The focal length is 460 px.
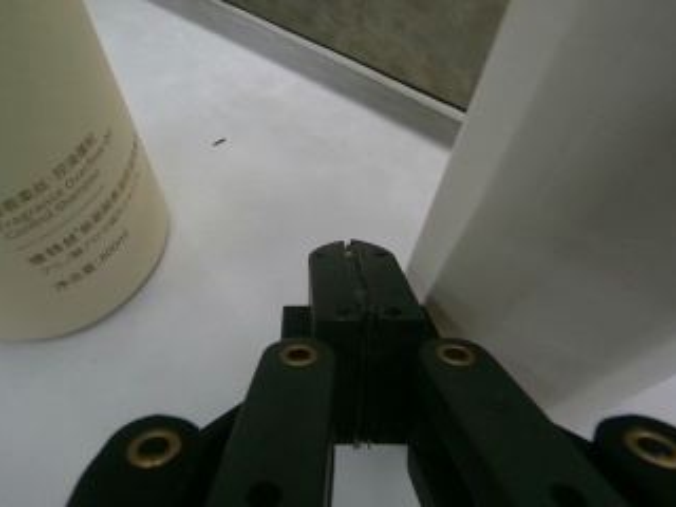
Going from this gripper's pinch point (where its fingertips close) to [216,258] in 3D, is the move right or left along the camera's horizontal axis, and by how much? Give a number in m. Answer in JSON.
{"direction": "left", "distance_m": 0.044}

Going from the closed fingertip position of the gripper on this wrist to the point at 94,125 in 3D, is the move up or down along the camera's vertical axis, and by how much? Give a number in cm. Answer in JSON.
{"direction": "up", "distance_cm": 3.7}

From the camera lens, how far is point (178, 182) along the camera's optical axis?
176 millimetres

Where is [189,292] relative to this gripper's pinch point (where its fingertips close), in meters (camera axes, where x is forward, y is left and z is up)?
(0.038, 0.051, -0.007)

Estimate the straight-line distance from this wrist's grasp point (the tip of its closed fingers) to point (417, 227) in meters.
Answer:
0.066

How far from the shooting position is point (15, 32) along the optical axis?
0.261ft

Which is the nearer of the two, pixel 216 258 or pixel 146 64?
pixel 216 258

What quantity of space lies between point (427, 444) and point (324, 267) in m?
0.039

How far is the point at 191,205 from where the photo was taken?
0.558 feet

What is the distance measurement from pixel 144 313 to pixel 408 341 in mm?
101

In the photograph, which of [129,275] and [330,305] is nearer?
[330,305]

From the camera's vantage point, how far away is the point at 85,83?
10.1 centimetres

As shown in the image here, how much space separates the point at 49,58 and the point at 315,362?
0.080 metres

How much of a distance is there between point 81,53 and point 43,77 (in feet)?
0.046

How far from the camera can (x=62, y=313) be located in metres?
0.128

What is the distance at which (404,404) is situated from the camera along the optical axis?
80mm

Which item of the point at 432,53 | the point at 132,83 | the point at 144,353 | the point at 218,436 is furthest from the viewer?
the point at 132,83

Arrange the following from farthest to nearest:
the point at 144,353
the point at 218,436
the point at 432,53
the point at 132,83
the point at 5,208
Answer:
the point at 132,83
the point at 432,53
the point at 144,353
the point at 5,208
the point at 218,436

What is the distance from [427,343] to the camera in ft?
0.246

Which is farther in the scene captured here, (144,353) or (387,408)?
(144,353)

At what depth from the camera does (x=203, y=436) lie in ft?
0.200

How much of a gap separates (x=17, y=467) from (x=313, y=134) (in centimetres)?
15.2

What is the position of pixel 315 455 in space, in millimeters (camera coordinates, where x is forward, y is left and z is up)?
(53, 3, -23)

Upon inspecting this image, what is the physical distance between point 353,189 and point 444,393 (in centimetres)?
12.3

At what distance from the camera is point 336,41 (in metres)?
0.210

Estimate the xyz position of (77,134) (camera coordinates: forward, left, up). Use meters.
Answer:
(0.101, 0.060, 0.027)

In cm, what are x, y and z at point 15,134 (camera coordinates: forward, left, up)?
(8.7, 6.4, 2.4)
